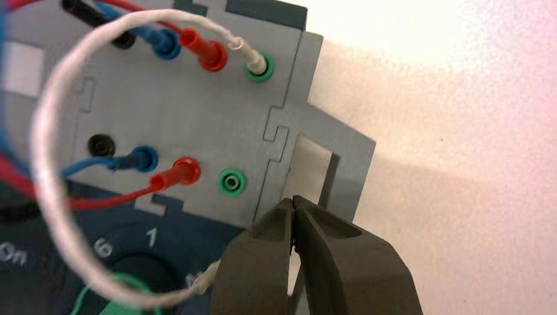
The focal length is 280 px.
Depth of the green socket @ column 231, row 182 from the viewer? 13.7 cm
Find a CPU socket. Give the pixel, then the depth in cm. I can't see the CPU socket here.
